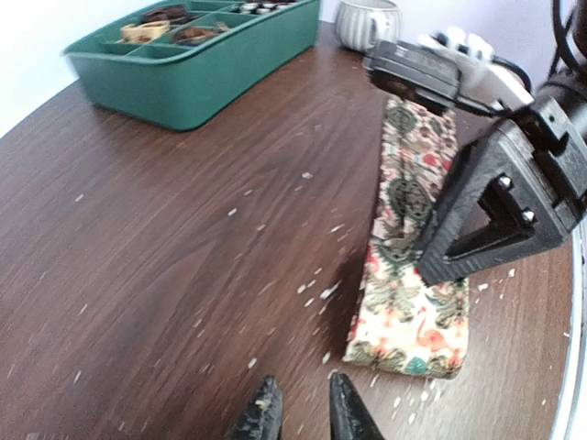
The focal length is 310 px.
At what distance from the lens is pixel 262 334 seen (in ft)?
0.561

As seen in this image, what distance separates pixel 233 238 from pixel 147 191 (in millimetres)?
93

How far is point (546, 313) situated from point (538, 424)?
0.272ft

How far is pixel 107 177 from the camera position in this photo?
24.3 cm

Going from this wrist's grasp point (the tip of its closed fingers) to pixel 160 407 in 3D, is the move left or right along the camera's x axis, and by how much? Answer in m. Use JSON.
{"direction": "left", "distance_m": 0.081}

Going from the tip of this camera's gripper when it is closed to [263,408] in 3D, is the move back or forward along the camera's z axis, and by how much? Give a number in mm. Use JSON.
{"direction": "back", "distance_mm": 23}

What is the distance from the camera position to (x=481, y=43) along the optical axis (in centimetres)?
12.1

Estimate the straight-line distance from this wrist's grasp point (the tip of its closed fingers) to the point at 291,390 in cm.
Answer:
7.0

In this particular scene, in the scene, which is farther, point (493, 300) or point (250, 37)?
point (250, 37)

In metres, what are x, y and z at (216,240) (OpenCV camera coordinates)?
(-0.059, 0.008, 0.208)

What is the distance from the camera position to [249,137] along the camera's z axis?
0.272 meters

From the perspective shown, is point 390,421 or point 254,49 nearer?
point 390,421

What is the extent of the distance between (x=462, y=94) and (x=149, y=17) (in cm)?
42.2

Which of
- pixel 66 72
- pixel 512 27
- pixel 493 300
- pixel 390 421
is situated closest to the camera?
pixel 390 421

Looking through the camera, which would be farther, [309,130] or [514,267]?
[309,130]

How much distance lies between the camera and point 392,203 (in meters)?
0.213

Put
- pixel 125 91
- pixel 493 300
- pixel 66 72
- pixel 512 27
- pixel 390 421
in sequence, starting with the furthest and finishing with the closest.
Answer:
pixel 66 72, pixel 512 27, pixel 125 91, pixel 493 300, pixel 390 421

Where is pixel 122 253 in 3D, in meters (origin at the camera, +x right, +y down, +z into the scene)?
(-0.131, 0.018, 0.199)

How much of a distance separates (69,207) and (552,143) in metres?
0.344

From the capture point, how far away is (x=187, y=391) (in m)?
0.149

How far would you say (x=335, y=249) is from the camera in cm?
20.6

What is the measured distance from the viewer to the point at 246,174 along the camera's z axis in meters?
0.245

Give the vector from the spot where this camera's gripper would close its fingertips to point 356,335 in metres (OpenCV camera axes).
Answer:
(0.024, -0.002, 0.044)

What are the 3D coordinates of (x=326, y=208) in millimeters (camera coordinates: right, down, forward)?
(18, -15, 226)

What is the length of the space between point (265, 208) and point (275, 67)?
220mm

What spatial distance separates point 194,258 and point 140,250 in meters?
0.044

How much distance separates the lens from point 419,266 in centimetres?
15.0
